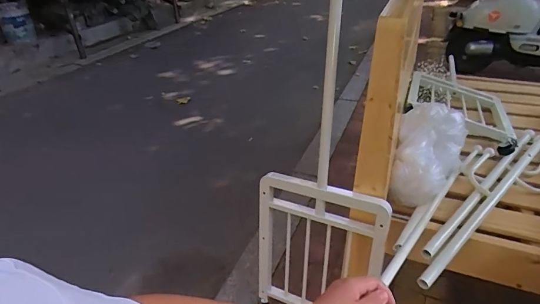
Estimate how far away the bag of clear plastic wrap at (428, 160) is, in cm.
100.0
